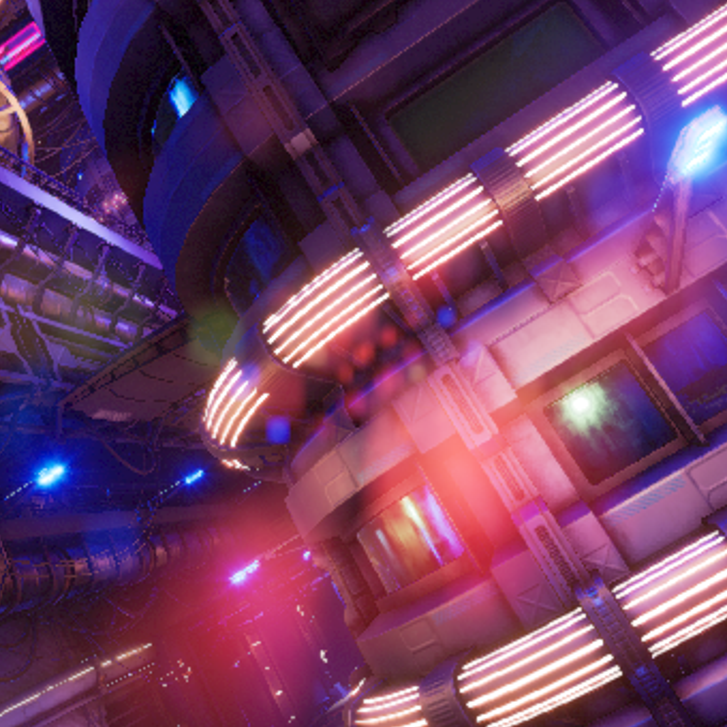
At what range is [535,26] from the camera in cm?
959

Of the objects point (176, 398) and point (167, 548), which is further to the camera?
point (167, 548)

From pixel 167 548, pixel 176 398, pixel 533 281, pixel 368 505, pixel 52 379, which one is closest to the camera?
pixel 533 281

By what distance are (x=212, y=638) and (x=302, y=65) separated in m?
37.7

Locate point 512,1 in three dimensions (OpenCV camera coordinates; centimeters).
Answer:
(205, -495, 934)

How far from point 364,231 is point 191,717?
34.4m

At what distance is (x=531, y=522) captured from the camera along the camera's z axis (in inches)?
298

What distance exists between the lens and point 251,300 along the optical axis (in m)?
10.9

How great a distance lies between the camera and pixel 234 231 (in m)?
10.5

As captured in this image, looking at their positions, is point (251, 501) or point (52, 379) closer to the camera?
point (52, 379)

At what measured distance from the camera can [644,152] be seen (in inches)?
313

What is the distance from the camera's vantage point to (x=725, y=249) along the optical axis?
25.6ft

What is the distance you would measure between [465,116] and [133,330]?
17560 millimetres

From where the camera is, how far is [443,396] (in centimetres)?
805

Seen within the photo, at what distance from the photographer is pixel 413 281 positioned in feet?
25.8

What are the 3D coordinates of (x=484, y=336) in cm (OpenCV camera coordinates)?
(149, -32, 833)

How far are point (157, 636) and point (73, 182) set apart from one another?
3384cm

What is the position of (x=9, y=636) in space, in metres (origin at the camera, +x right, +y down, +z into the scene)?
(-15.59, 12.06, 30.46)

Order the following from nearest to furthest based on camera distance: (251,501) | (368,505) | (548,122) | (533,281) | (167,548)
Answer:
(548,122)
(533,281)
(368,505)
(167,548)
(251,501)

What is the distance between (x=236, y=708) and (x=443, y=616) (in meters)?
36.3

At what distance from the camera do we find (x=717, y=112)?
4.94m

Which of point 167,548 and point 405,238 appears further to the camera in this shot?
point 167,548

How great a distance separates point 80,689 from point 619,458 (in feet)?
98.4
